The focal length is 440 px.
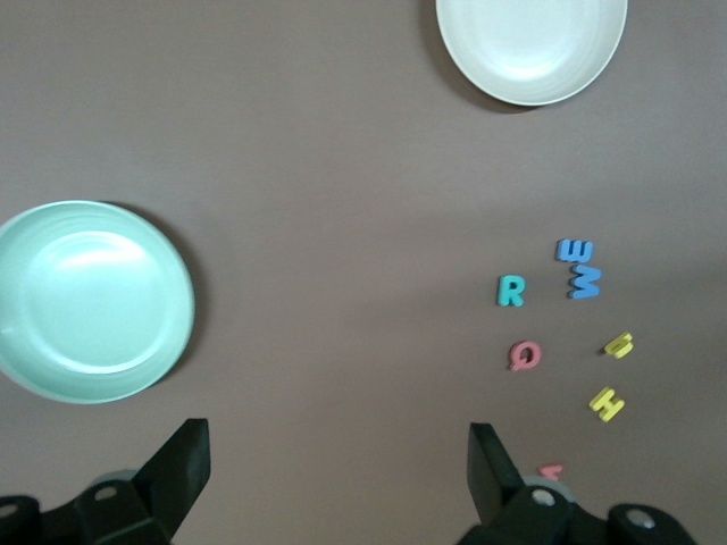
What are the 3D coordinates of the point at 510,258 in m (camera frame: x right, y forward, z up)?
(0.161, 0.493, 0.021)

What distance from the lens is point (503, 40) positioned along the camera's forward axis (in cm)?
45.2

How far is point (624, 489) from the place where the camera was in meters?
0.554

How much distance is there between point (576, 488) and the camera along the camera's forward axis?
545 millimetres

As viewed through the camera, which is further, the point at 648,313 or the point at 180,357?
the point at 648,313

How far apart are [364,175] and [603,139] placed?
27.2 cm

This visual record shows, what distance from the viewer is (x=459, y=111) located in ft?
1.521

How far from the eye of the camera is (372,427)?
0.500 meters

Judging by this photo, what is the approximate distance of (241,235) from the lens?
1.488 ft

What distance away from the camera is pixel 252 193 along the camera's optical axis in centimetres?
44.9

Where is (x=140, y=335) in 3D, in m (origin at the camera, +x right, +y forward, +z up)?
(-0.232, 0.448, -0.060)

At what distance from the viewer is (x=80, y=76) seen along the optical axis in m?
0.415

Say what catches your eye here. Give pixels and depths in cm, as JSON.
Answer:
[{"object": "green plate", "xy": [91, 300], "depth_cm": 43.9}]

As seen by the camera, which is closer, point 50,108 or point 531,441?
point 50,108

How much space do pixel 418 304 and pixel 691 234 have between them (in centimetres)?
33.8

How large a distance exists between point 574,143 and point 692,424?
387 mm

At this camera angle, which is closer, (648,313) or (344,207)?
(344,207)

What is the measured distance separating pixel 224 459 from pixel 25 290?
26.5 cm
